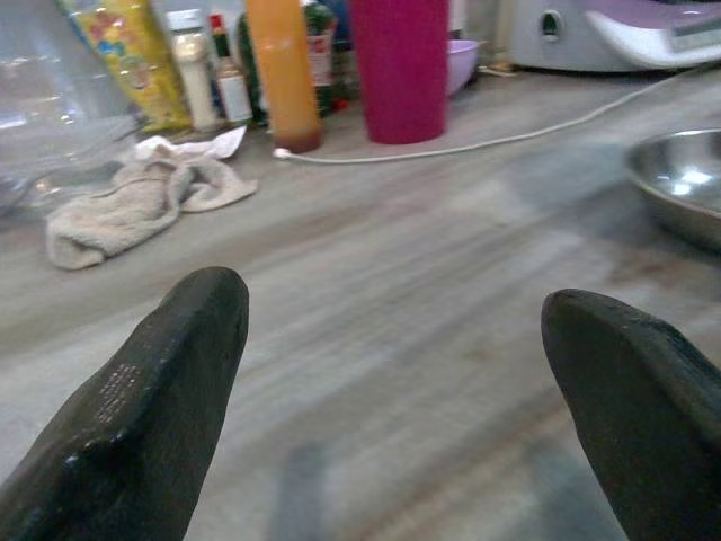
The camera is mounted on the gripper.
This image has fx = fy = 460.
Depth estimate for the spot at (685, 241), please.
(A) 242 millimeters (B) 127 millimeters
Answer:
A
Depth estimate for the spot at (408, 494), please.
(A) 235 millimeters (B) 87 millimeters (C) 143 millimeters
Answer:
C
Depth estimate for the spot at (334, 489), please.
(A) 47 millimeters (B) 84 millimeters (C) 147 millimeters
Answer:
C
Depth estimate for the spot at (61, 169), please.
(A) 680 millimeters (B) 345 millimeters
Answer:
B
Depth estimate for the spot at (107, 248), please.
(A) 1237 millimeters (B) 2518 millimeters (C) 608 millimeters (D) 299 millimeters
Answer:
D
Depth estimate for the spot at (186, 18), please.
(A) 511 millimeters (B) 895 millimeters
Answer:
A
